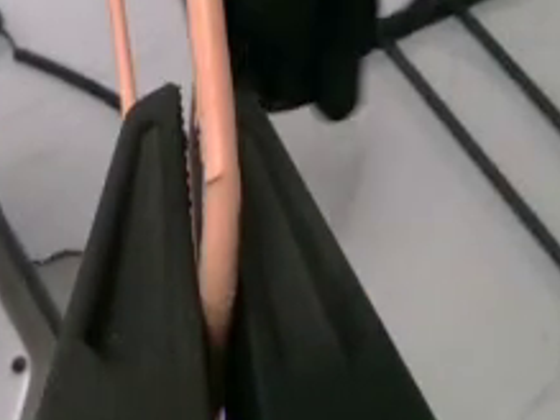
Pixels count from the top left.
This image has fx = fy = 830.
the spot at (392,52) depth from viewpoint (metres): 1.35
distance from camera to the spot at (149,29) (metres): 1.35
the spot at (522,300) camera depth (metres): 1.22
the spot at (492,26) vs the spot at (39,236) nearer: spot at (39,236)
the spot at (359,236) depth estimate (metres): 1.24
depth at the spot at (47,142) (metres): 1.23
